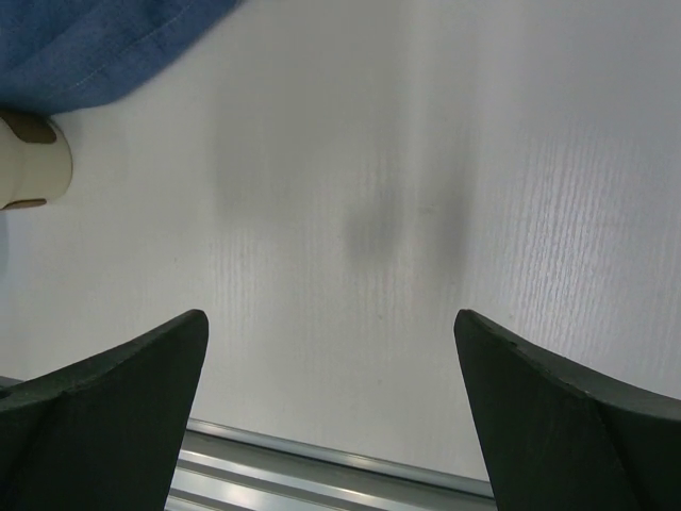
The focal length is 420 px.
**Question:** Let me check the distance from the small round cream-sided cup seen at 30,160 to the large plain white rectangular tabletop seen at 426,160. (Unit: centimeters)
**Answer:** 25.6 cm.

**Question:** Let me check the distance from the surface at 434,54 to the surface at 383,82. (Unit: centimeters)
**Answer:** 3.0 cm.

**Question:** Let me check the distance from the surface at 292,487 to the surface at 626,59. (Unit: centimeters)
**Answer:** 33.4 cm.

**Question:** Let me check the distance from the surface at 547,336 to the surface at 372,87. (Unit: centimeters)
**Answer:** 17.2 cm.

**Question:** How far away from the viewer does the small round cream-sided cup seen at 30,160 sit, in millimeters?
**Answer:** 272 mm.

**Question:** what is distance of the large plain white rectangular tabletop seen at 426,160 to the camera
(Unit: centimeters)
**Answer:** 23.3 cm.

